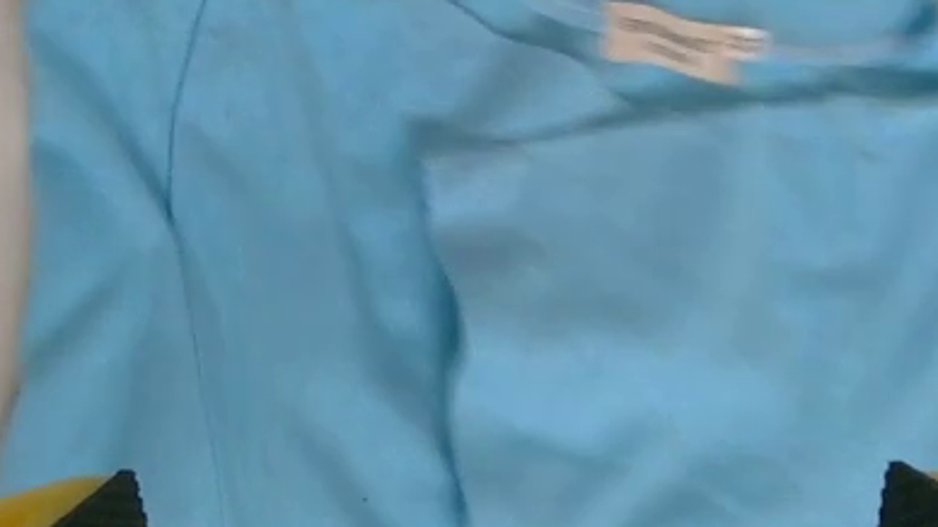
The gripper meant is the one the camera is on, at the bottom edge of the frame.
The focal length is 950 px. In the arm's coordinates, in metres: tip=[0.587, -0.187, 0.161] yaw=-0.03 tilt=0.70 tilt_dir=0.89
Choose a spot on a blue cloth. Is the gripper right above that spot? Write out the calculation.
Blue cloth: pixel (506, 356)
Where the gripper would land: (243, 373)
Error right in the image ≈ 0.065 m
Error up in the image ≈ 0.000 m
Image right, in the arm's axes = (cos(yaw), sin(yaw)) = (cos(-0.03), sin(-0.03)) = (1.000, -0.030)
Image up, in the arm's axes = (-sin(yaw), cos(yaw)) = (0.030, 1.000)
Move = error right * image right + error up * image up = 0.065 * (1.000, -0.030) + 0.000 * (0.030, 1.000) = (0.065, -0.002) m
New position = tip + move = (0.587, -0.187) + (0.065, -0.002) = (0.652, -0.189) m
Length of the move = sqrt(0.065^2 + (-0.002)^2) = 0.065 m
Lined up (within 0.02 m)? 0.065 >= 0.02, so no
